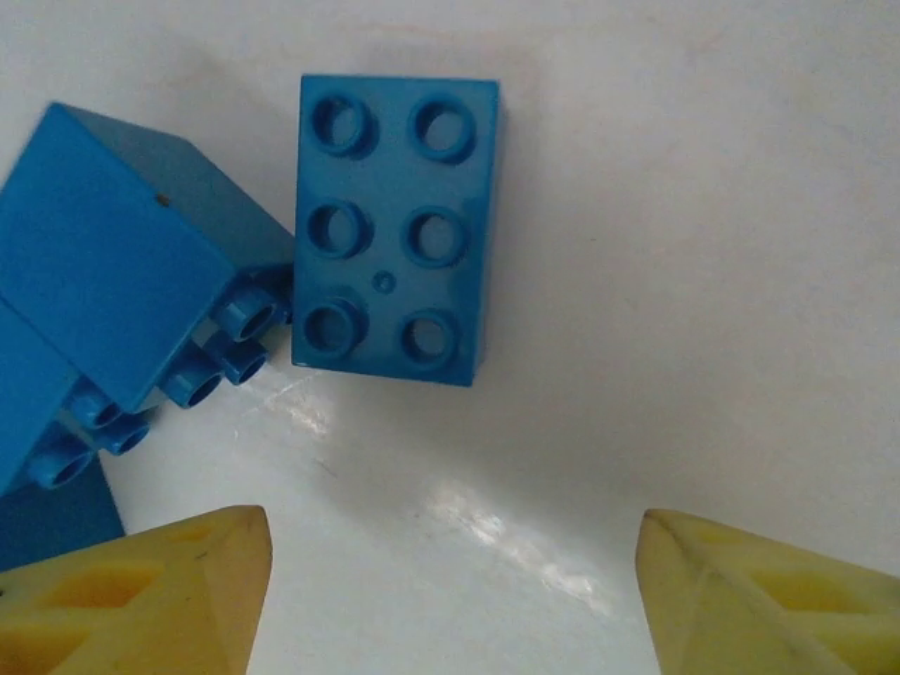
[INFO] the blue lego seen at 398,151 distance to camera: 0.086 m
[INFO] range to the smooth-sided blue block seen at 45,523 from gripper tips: 0.086 m
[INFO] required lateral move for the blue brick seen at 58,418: left
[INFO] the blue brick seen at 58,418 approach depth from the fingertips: 0.008 m
